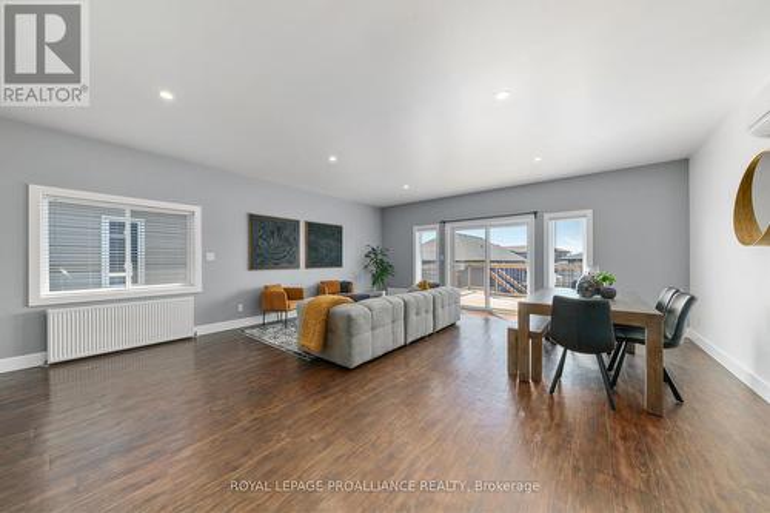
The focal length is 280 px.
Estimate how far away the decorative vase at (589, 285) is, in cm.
289.7
